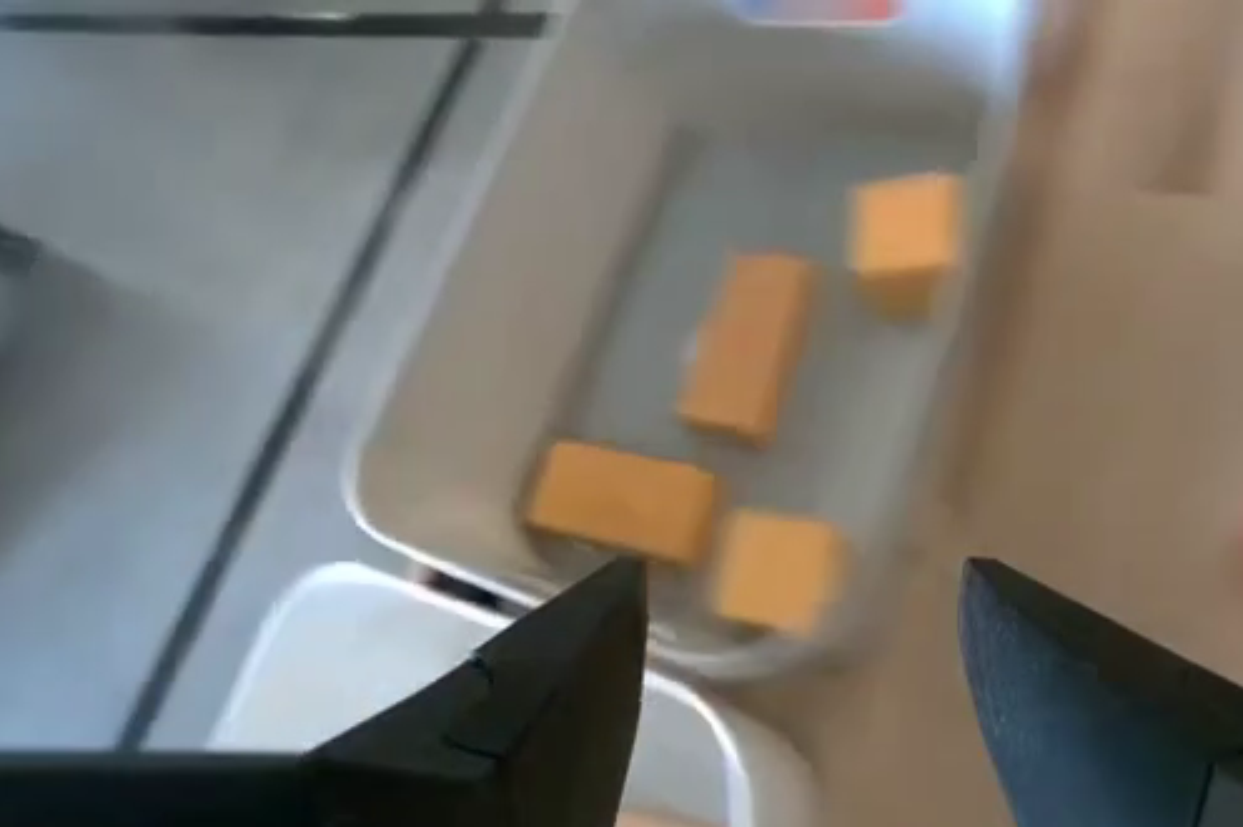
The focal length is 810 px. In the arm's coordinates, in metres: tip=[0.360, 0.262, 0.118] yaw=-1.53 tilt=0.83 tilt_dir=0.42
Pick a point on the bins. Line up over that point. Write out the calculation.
Bins: pixel (798, 657)
Going straight down, the gripper lands at: (965, 702)
Offset right in the image ≈ -0.044 m
Offset up in the image ≈ 0.013 m
Image right, in the arm's axes = (cos(yaw), sin(yaw)) = (cos(-1.53), sin(-1.53)) = (0.041, -0.999)
Image up, in the arm's axes = (-sin(yaw), cos(yaw)) = (0.999, 0.041)
Move = offset right · image right + offset up · image up = -0.044 · (0.041, -0.999) + 0.013 · (0.999, 0.041) = (0.011, 0.044) m
New position = tip + move = (0.360, 0.262) + (0.011, 0.044) = (0.371, 0.306) m
Length of the move = √(0.011² + 0.044²) = 0.045 m
Lined up before moving (within 0.02 m)? 0.045 ≥ 0.02, so no
